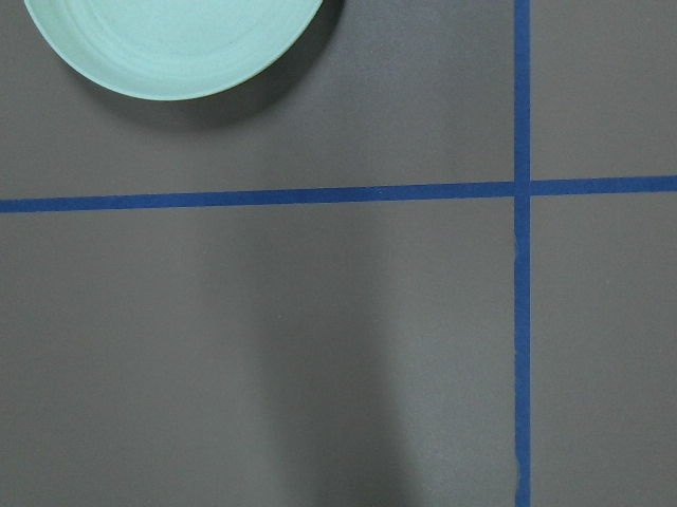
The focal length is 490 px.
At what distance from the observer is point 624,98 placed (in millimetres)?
316

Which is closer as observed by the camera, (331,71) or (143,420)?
(331,71)

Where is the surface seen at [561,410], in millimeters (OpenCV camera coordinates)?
(153, 109, 335)

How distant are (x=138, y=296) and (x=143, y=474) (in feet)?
0.456

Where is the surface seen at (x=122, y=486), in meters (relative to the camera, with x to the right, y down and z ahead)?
(-0.168, 0.182, 0.377)

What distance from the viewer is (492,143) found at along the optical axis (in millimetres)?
327

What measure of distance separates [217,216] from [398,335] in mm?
156

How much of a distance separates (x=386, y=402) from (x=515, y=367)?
9.3 cm

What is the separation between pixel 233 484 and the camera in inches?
14.43

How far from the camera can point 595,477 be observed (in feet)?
1.099

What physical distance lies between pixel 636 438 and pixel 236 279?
298 mm

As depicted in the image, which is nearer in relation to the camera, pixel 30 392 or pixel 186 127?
pixel 186 127

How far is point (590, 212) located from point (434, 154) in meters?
0.110

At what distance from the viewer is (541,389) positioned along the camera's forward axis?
33.5cm

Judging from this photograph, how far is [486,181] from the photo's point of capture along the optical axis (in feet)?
1.082

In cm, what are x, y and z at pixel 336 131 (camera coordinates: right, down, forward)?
(-0.1, -8.4, 33.9)

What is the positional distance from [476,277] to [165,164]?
236 mm

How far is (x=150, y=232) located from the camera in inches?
14.22

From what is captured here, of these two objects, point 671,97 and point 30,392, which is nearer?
point 671,97

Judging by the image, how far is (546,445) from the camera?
0.337 m

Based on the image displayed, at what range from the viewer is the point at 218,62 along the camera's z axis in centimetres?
33.6
